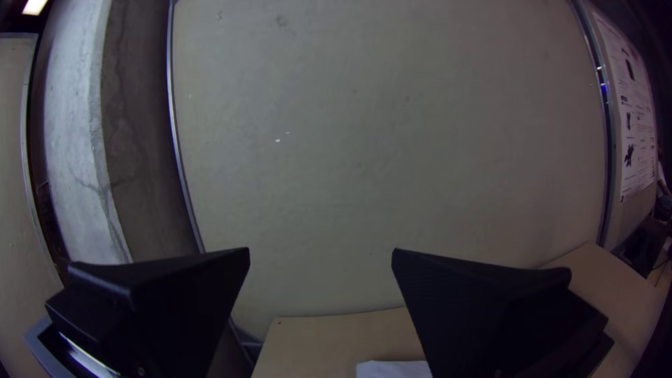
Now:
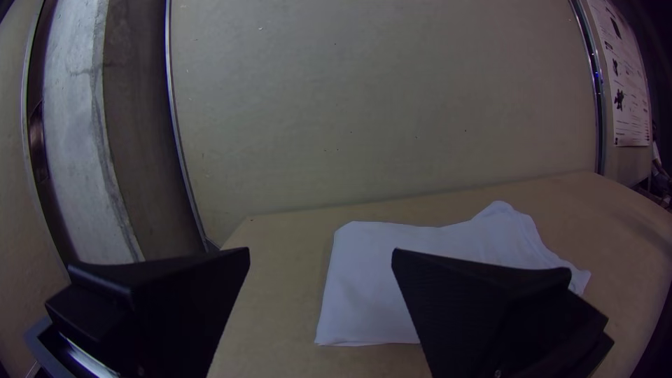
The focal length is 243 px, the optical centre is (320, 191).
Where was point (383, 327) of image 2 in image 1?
out of view
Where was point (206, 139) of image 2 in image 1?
hidden
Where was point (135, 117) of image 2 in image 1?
[155, 231]
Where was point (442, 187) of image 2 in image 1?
hidden
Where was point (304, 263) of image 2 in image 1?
out of view
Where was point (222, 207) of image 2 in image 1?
[245, 302]
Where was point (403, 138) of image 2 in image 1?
hidden
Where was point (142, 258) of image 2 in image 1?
hidden
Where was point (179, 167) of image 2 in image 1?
hidden
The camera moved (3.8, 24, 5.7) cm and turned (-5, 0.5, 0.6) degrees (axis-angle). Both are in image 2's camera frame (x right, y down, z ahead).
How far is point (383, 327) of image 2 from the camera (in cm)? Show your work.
Match in image 1: out of view, so can't triangulate
Depth ≈ 20.6 cm
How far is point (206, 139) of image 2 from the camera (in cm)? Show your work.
Match in image 1: hidden, so can't triangulate
Depth ≈ 56.8 cm
